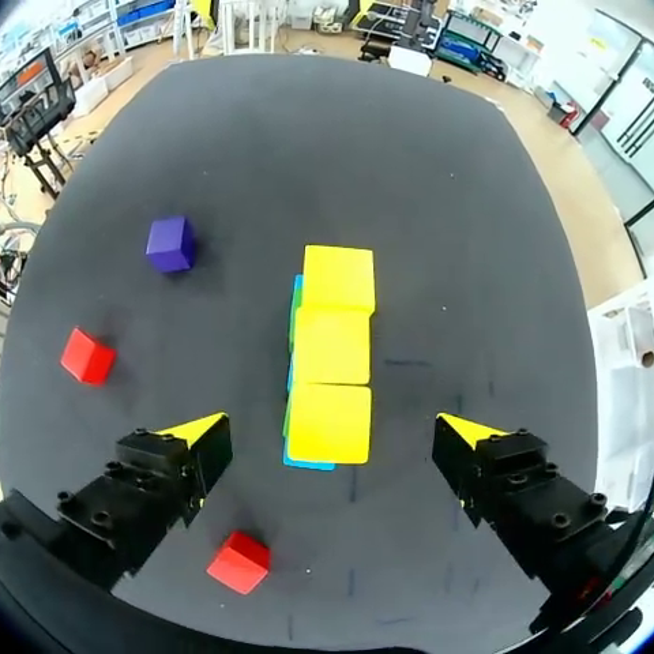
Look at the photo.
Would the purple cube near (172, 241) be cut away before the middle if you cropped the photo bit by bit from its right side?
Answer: No.
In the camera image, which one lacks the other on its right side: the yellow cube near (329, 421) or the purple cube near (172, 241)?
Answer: The yellow cube.
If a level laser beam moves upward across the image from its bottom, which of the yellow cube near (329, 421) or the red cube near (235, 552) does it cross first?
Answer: The red cube.
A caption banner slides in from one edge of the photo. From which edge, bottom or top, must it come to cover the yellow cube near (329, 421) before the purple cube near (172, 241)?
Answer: Bottom.
